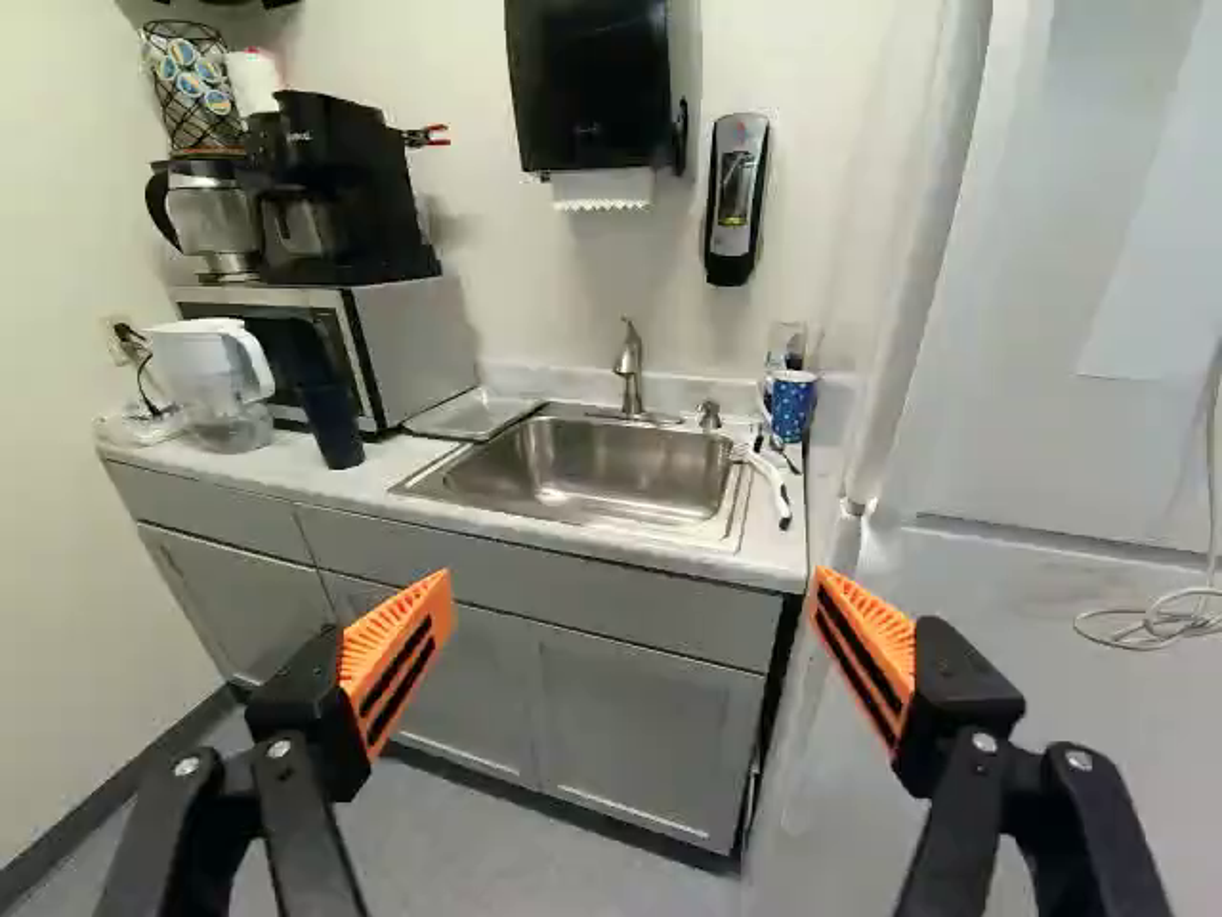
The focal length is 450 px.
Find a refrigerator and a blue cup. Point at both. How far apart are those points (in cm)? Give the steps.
Refrigerator: pixel (1020, 478), depth ≈ 33.9 cm
Blue cup: pixel (791, 383), depth ≈ 89.2 cm
Difference in the image plane ≈ 18.8 cm
Depth difference = 89.2 - 33.9 = 55.3 cm
Distance = √(difference in the image plane² + depth difference²) = √(18.8² + 55.3²) = 58.4 cm
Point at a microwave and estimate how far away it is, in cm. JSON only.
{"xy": [396, 342], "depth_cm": 95.3}
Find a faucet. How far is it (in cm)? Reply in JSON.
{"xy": [634, 409], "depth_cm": 106.0}
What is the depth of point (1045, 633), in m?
0.381
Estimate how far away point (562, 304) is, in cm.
111.2
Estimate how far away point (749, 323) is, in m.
1.010
